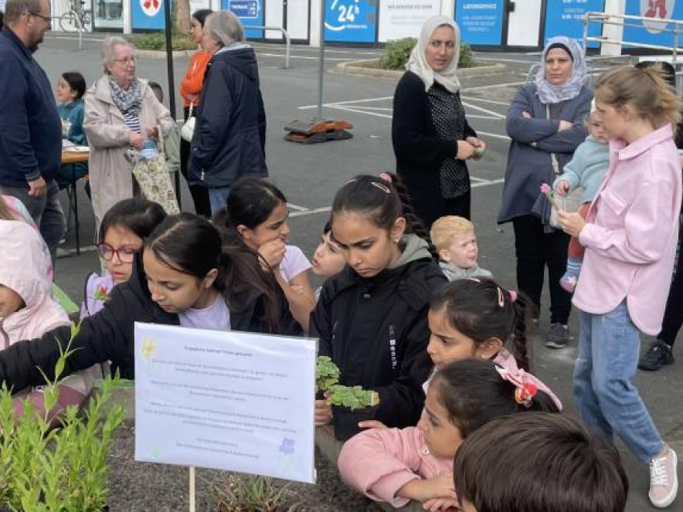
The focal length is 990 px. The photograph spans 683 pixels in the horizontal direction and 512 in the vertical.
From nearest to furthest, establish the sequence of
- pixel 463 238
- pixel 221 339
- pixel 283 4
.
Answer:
pixel 221 339 < pixel 463 238 < pixel 283 4

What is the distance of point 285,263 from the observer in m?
4.37

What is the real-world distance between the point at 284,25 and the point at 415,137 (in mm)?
24788

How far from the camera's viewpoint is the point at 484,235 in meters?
8.74

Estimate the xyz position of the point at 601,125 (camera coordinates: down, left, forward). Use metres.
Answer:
(-0.57, -1.13, 4.47)

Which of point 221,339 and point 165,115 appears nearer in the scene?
point 221,339

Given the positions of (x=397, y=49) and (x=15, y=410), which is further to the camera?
(x=397, y=49)

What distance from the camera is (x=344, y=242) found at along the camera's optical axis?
3.17 meters

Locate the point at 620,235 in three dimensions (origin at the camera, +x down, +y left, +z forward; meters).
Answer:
(-0.08, -1.11, 4.05)

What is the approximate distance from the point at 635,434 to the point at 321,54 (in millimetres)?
9382

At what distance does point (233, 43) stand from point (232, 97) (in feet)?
1.42

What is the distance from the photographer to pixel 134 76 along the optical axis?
7.58 meters

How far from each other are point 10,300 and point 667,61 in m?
7.42

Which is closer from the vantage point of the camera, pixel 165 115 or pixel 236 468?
pixel 236 468

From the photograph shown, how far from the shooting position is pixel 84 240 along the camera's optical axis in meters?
8.43

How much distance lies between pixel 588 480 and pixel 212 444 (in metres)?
0.83

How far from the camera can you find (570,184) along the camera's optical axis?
207 inches

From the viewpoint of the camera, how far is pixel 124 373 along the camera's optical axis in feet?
10.6

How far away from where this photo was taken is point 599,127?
492cm

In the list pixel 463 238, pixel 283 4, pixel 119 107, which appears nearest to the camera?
pixel 463 238

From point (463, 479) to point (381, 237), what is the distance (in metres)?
1.54

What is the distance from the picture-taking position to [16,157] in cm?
571

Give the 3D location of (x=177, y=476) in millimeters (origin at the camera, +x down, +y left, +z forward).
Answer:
(632, 471, 2798)
